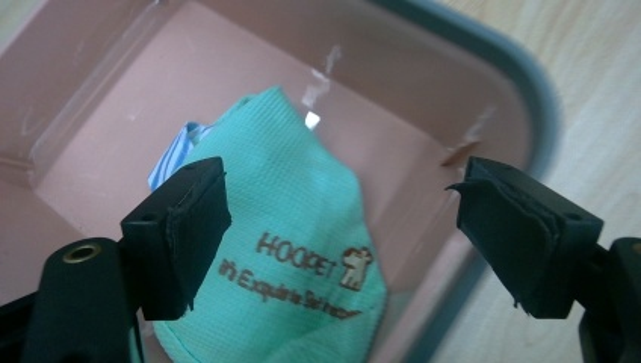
Operator: Are the camera and the point at [309, 49] less than 50 cm apart?
Robot: Yes.
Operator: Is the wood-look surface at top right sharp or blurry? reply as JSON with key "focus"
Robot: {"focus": "blurry"}
Operator: Measure how much further back the point at [135, 56] is relative to the point at [232, 189]. Use centimeters. Leave out the unit.
Robot: 8.6
Operator: How do the point at [77, 164] and the point at [257, 132] compare, which is closer to the camera?
Robot: point at [257, 132]
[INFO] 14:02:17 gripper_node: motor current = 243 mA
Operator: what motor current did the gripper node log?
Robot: 243 mA
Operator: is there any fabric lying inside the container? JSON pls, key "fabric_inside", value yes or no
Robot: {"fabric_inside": "yes"}
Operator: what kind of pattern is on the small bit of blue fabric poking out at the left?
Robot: It has blue and white stripes.
